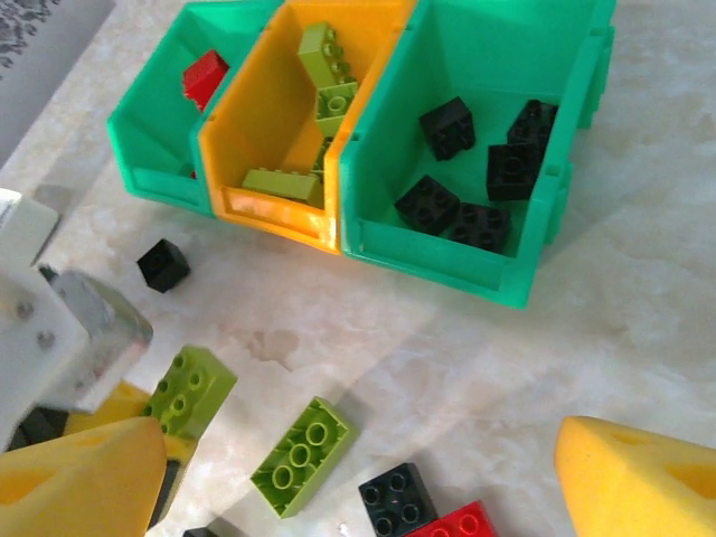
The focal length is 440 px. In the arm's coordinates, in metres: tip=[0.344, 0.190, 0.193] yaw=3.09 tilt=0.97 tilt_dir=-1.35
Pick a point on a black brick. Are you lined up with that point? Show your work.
Black brick: at (397, 499)
Going straight down, the gripper lands at: (478, 471)
Gap right in the image ≈ -0.041 m
Gap up in the image ≈ -0.014 m
Image right, in the arm's axes = (cos(yaw), sin(yaw)) = (cos(3.09), sin(3.09)) = (-0.999, 0.052)
Image up, in the arm's axes = (-sin(yaw), cos(yaw)) = (-0.052, -0.999)
Move = gap right * image right + gap up * image up = -0.041 * (-0.999, 0.052) + (-0.014) * (-0.052, -0.999) = (0.042, 0.012) m
Target = tip + move = (0.344, 0.190) + (0.042, 0.012) = (0.386, 0.202) m
Distance to move = sqrt(0.042^2 + 0.012^2) = 0.044 m
Lined up (within 0.02 m)? 0.044 >= 0.02, so no
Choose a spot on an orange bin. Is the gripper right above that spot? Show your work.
Orange bin: at (274, 215)
Going straight down, the gripper lands at: (478, 471)
Gap right in the image ≈ -0.117 m
Gap up in the image ≈ 0.169 m
Image right, in the arm's axes = (cos(yaw), sin(yaw)) = (cos(3.09), sin(3.09)) = (-0.999, 0.052)
Image up, in the arm's axes = (-sin(yaw), cos(yaw)) = (-0.052, -0.999)
Move = gap right * image right + gap up * image up = -0.117 * (-0.999, 0.052) + 0.169 * (-0.052, -0.999) = (0.108, -0.175) m
Target = tip + move = (0.344, 0.190) + (0.108, -0.175) = (0.452, 0.015) m
Distance to move = sqrt(0.108^2 + (-0.175)^2) = 0.206 m
Lined up (within 0.02 m)? 0.206 >= 0.02, so no
